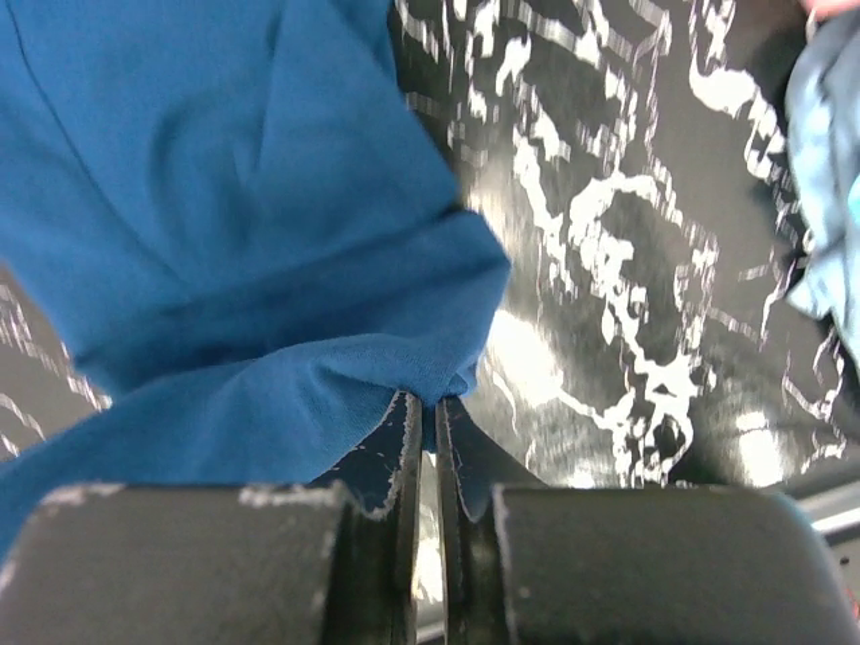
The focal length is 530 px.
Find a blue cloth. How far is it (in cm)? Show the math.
Position in the image: (237, 234)
Edges: (18, 276), (505, 276)
Apparent size = 505 − 18 = 487 px
Real size ≈ 24.5 cm
Distance from the camera = focal length × real size / apparent size = 530 × 24.5 / 487 = 26.7 cm
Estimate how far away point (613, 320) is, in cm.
28.8
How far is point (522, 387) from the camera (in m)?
0.301
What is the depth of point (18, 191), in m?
0.247
